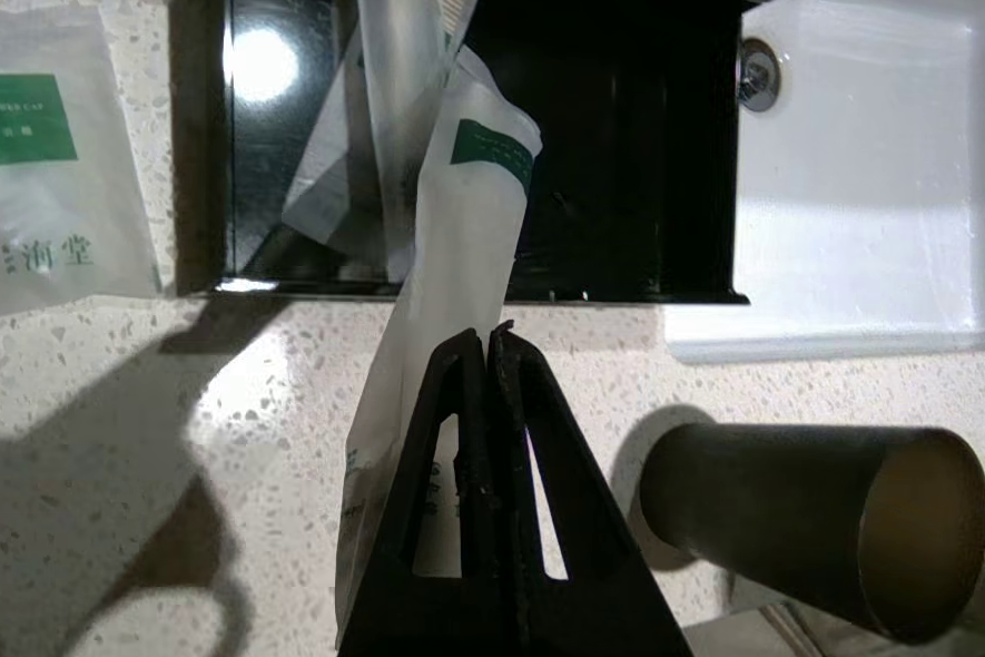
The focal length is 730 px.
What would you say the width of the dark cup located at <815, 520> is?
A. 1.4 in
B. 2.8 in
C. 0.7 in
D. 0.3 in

B

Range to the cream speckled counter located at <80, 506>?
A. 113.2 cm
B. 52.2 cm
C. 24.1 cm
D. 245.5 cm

C

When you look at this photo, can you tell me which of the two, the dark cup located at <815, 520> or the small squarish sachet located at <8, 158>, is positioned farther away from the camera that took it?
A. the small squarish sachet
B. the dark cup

B

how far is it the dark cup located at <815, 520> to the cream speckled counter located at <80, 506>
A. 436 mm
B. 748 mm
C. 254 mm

C

